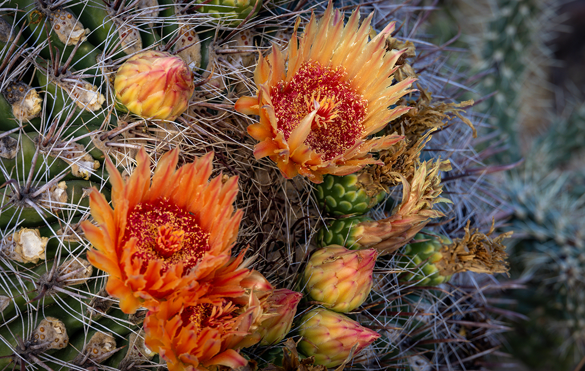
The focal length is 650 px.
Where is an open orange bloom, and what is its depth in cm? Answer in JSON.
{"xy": [166, 233], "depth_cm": 18.7}
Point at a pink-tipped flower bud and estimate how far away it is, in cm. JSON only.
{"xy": [332, 336], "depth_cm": 20.1}
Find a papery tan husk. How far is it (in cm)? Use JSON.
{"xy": [474, 253], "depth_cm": 23.9}
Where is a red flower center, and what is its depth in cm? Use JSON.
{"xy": [330, 110], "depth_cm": 21.4}
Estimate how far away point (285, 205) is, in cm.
22.7
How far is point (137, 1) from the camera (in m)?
0.204
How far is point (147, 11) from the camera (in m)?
0.208
